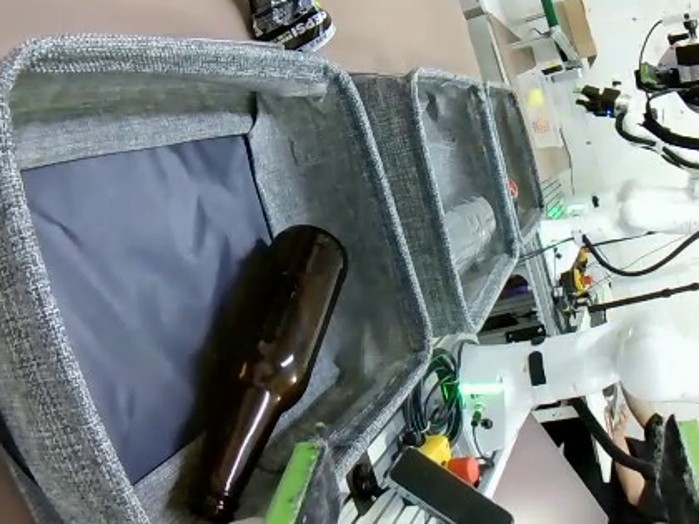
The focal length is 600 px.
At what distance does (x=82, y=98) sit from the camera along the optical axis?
261mm

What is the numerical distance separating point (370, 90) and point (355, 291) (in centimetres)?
15.7

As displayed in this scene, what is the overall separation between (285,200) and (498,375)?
68.0 centimetres

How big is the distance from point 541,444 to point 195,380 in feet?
3.527

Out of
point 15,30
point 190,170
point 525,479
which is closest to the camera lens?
point 15,30

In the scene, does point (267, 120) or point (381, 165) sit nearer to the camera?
point (267, 120)

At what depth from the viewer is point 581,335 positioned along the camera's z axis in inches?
38.62

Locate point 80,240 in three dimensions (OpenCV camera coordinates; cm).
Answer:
(-13.3, -1.1, 28.0)

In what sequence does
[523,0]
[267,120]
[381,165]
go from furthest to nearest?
[523,0], [381,165], [267,120]

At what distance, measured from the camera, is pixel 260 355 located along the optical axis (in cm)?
33.8

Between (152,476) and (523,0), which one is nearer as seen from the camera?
(152,476)

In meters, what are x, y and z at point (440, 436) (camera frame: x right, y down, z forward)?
(0.131, 0.257, 0.857)

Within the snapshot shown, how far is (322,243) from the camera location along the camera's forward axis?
1.277ft

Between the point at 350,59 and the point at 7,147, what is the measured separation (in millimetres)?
490

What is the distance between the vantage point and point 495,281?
0.606 m

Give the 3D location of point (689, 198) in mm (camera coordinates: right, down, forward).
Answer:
(1302, -255, 2060)

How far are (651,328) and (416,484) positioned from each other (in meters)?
0.485

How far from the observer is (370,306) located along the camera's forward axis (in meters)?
0.452

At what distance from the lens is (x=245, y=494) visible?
30.5cm

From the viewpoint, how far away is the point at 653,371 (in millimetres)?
845

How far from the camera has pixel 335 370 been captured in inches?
17.55

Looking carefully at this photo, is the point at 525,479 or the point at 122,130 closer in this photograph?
the point at 122,130

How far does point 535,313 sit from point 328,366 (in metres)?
1.863
